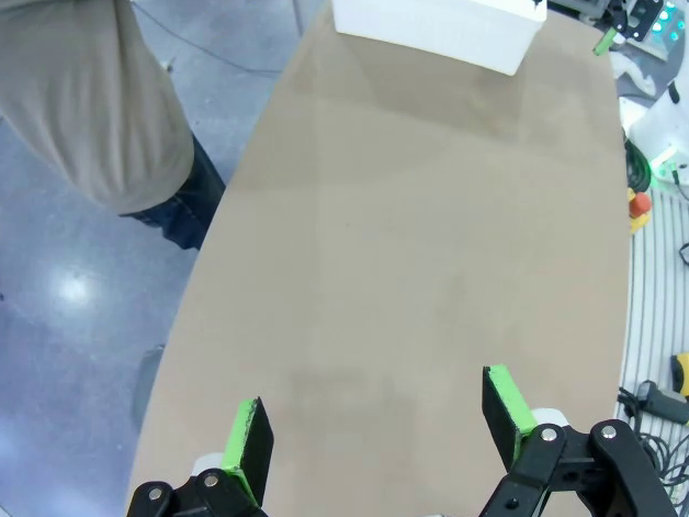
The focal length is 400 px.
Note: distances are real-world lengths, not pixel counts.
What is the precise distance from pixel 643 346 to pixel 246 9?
99.30 inches

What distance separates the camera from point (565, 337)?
0.46 meters

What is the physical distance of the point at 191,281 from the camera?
0.50 meters

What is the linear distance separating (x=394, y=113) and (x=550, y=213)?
0.906ft

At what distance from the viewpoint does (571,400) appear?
430 millimetres

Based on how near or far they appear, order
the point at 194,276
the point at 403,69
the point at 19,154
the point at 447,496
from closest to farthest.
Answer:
1. the point at 447,496
2. the point at 194,276
3. the point at 403,69
4. the point at 19,154

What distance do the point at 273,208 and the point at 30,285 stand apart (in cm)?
167.2

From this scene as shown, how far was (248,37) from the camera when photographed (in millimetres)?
1955

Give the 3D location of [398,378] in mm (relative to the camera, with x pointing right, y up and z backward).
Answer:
(64, -141, -451)

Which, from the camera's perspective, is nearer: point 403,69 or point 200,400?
point 200,400

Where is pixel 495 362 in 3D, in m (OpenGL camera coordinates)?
(0.186, -0.127, -0.452)

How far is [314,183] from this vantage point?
53.9cm

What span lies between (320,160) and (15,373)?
5.890 feet

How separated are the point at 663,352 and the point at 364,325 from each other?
1.928ft

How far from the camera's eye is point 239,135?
1731 millimetres

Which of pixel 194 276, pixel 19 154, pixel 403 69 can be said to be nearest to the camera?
pixel 194 276

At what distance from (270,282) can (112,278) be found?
1280 millimetres

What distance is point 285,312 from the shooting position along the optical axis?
481 mm

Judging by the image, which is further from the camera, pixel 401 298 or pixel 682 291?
pixel 682 291

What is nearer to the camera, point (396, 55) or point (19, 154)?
point (396, 55)

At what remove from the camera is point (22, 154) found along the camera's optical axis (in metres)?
1.71

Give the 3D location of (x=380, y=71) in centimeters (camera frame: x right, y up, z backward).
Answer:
(5.8, 31.1, -61.0)

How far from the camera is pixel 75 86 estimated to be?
1.313 feet
